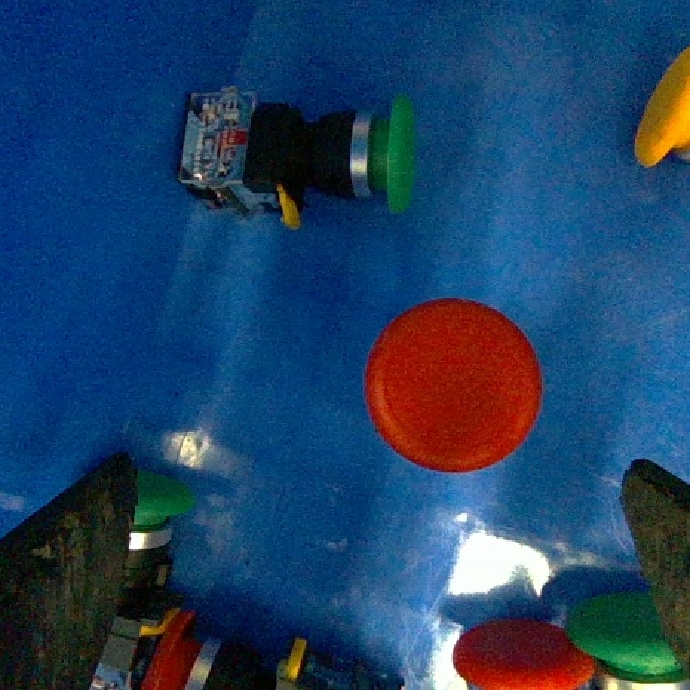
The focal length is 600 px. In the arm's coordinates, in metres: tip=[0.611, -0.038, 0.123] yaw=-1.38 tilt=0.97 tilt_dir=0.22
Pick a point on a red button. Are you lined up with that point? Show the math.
Red button: pixel (454, 383)
Spot straight below the gripper: (352, 546)
Gap right in the image ≈ 0.018 m
Gap up in the image ≈ 0.022 m
Image right, in the arm's axes = (cos(yaw), sin(yaw)) = (cos(-1.38), sin(-1.38)) = (0.190, -0.982)
Image up, in the arm's axes = (-sin(yaw), cos(yaw)) = (0.982, 0.190)
Move = gap right × image right + gap up × image up = 0.018 × (0.190, -0.982) + 0.022 × (0.982, 0.190) = (0.025, -0.013) m
Goal = tip + move = (0.611, -0.038) + (0.025, -0.013) = (0.636, -0.051) m
Distance to move = √(0.025² + (-0.013)²) = 0.028 m
Lined up (within 0.02 m)? 0.028 ≥ 0.02, so no
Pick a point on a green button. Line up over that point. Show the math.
Green button: pixel (321, 150)
Spot straight below the gripper: (352, 546)
Gap right in the image ≈ -0.011 m
Gap up in the image ≈ 0.115 m
Image right, in the arm's axes = (cos(yaw), sin(yaw)) = (cos(-1.38), sin(-1.38)) = (0.190, -0.982)
Image up, in the arm's axes = (-sin(yaw), cos(yaw)) = (0.982, 0.190)
Move = gap right × image right + gap up × image up = -0.011 × (0.190, -0.982) + 0.115 × (0.982, 0.190) = (0.111, 0.033) m
Goal = tip + move = (0.611, -0.038) + (0.111, 0.033) = (0.722, -0.005) m
Distance to move = √(0.111² + 0.033²) = 0.116 m
Lined up before the move (within 0.02 m)? 0.116 ≥ 0.02, so no
